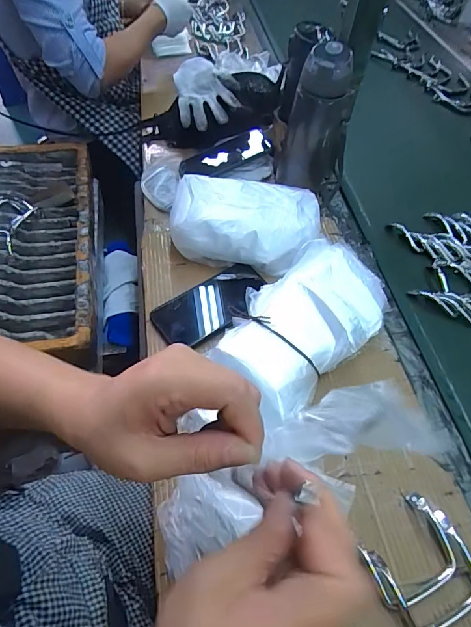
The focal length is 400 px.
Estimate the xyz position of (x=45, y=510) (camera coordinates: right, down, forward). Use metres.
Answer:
(-0.210, 0.217, 0.440)

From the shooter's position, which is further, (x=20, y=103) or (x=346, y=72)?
(x=20, y=103)

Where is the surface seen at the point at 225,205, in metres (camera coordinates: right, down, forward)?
(-0.015, -0.154, 0.559)

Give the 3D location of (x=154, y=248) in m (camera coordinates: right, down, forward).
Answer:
(-0.125, -0.101, 0.605)

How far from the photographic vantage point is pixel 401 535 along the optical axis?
0.417 m

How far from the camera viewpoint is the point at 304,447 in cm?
25.3

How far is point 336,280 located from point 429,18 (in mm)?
1210

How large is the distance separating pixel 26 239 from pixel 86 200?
0.139 metres

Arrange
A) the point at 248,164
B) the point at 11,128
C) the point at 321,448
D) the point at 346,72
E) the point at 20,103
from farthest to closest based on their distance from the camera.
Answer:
the point at 11,128 > the point at 20,103 > the point at 248,164 > the point at 346,72 > the point at 321,448

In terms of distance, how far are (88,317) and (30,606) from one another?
404mm

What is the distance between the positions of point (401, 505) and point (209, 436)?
321 mm

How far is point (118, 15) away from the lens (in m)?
0.908

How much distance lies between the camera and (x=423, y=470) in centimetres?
45.2

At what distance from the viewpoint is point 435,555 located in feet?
1.337

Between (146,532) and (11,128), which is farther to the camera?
(11,128)

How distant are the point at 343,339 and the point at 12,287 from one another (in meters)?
0.564

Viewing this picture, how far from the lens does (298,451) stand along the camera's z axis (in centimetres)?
25.3

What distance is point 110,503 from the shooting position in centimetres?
46.6

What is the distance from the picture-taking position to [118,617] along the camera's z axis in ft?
1.272

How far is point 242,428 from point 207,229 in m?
0.380

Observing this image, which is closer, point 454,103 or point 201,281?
point 201,281

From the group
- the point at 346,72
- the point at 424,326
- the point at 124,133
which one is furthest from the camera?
the point at 124,133

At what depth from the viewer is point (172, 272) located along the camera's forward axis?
580 mm
